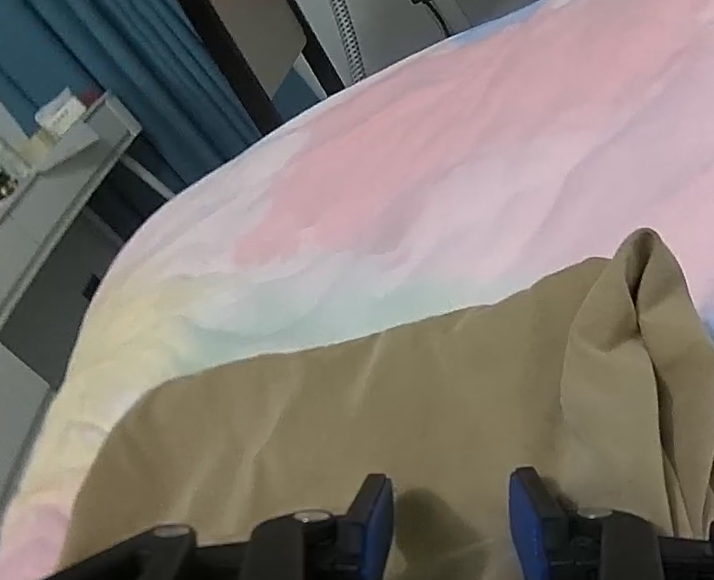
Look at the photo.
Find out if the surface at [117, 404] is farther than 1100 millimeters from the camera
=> Nope
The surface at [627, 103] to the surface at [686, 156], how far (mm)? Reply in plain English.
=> Measured point to point, the surface at [627, 103] and the surface at [686, 156] are 70 millimeters apart.
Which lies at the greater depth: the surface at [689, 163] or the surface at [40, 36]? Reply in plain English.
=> Of the pair the surface at [689, 163] and the surface at [40, 36], the one farther out is the surface at [40, 36].
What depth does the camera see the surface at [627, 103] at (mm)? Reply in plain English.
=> The distance from the camera to the surface at [627, 103] is 323 millimeters.
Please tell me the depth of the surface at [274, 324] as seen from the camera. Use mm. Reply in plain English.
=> The z-distance from the camera to the surface at [274, 324] is 400 millimeters.
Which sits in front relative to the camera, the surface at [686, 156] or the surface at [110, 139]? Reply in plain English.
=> Between the surface at [686, 156] and the surface at [110, 139], the one closer to the camera is the surface at [686, 156].
